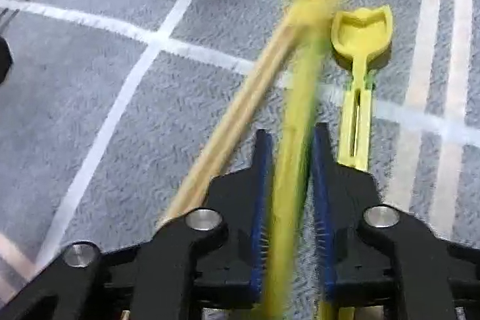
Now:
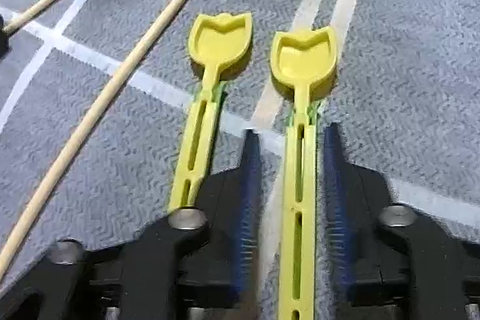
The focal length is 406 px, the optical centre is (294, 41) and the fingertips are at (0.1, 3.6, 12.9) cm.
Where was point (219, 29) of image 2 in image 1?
[358, 24]
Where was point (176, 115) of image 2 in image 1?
[325, 108]
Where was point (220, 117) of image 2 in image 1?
[373, 104]
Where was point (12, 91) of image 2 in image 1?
[117, 98]
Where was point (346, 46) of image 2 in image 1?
[473, 34]
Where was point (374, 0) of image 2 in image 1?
out of view
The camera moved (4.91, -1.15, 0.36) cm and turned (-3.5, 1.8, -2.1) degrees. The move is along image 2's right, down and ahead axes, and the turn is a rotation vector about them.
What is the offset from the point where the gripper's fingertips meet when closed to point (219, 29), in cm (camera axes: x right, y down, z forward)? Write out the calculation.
Same point in image 1: (358, 24)
Lens distortion: small
Without the rotation = (358, 24) rotated by (3.5, -1.8, 2.1) degrees = (346, 1)
Disparity in x = 346 − 219 = 127 px
Pixels from centre = 346 − 294 = 52 px
Depth = (focal length × move right − pixels from centre × move ahead) ÷ disparity = (406 × 4.91 − 52 × 0.36) ÷ 127 = (1993.46 − 18.72) ÷ 127 = 1974.74 ÷ 127 = 15.5 cm
Right of the camera = (x − centre x) × depth ÷ focal length = (219 − 294) × 15.5 ÷ 406 = -2.9 cm
Down from the camera = (y − centre y) × depth ÷ focal length = (29 − 41) × 15.5 ÷ 406 = -0.5 cm
From the fingertips = (right, down, depth) − fingertips = (-2.9, -0.5, 15.5) − (0.1, 3.6, 12.9) = (-3.0, -4.1, 2.6) cm
Between the fingers? no
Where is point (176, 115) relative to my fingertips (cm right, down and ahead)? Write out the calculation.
Same point in image 1: (325, 108)
Lens distortion: small
Without the rotation = (325, 108) rotated by (3.5, -1.8, 2.1) degrees = (310, 83)
Disparity in x = 310 − 176 = 134 px
Pixels from centre = 310 − 294 = 16 px
Depth = (focal length × move right − pixels from centre × move ahead) ÷ disparity = (406 × 4.91 − 16 × 0.36) ÷ 134 = (1993.46 − 5.76) ÷ 134 = 1987.7 ÷ 134 = 14.8 cm
Right of the camera ≈ -4.5 cm
Down from the camera ≈ 2.8 cm
From the fingertips = (right, down, depth) − fingertips = (-4.5, 2.8, 14.8) − (0.1, 3.6, 12.9) = (-4.6, -0.8, 1.9) cm
Between the fingers? no
